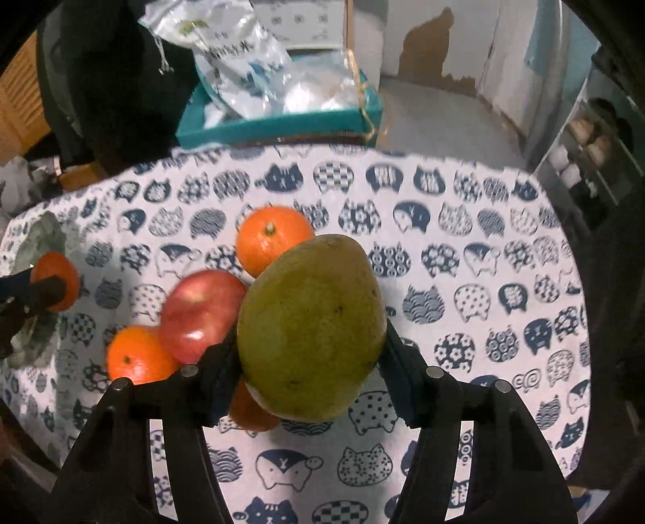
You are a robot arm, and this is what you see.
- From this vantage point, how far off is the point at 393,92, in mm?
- Around 1055 mm.
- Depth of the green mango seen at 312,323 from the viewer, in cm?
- Roughly 7.5 cm.
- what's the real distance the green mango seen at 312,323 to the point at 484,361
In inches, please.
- Approximately 7.5 in.
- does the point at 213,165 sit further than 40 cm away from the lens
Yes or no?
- No.
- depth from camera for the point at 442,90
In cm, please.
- About 112.5 cm from the camera.
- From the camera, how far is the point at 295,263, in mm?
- Its depth is about 89 mm.
